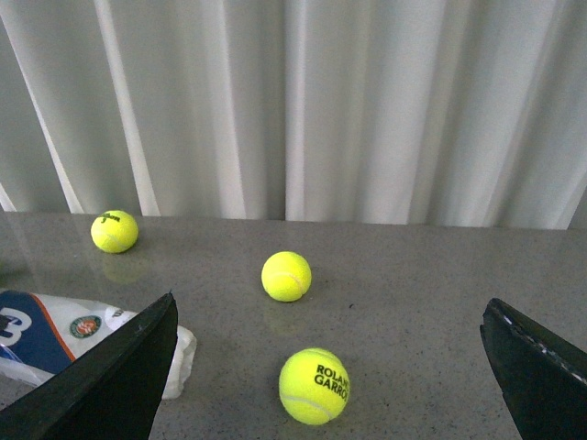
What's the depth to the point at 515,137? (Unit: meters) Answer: 0.596 m
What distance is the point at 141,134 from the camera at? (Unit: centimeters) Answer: 61.3 cm
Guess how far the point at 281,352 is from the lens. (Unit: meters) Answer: 0.428 m
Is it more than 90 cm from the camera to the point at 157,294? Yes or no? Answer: No
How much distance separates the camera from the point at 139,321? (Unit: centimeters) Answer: 8.5 cm
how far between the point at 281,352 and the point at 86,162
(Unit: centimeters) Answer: 51.3 cm
